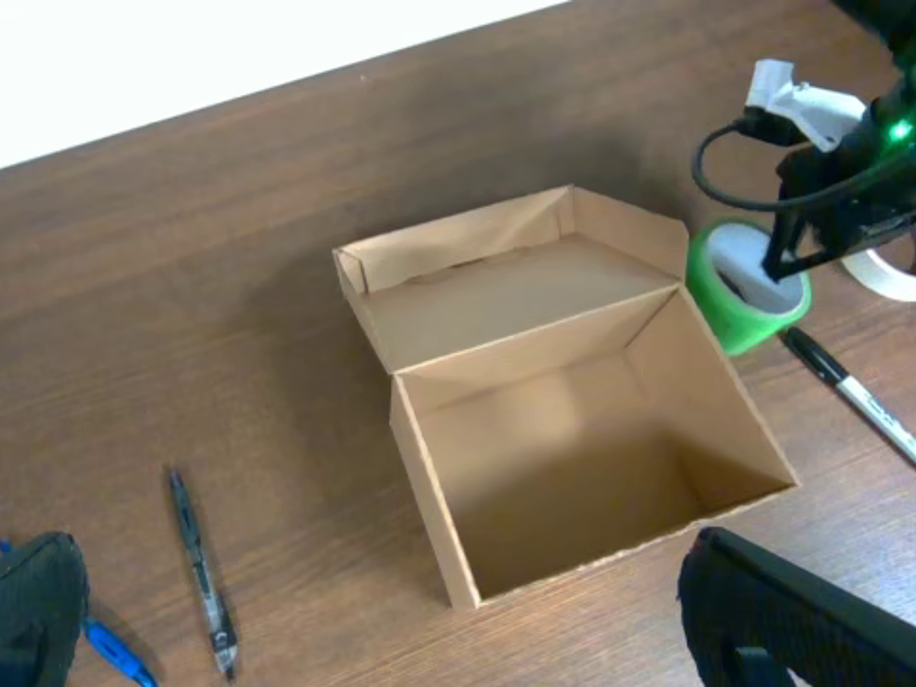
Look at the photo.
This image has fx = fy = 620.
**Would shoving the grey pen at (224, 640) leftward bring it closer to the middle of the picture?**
no

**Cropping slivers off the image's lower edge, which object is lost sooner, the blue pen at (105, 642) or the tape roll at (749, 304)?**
the blue pen

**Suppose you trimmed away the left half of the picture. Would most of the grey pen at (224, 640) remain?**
no

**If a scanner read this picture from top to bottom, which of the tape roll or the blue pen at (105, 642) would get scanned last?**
the blue pen

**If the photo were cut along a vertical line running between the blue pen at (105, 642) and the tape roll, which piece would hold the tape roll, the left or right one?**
right

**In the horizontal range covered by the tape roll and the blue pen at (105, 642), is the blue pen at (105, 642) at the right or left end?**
left

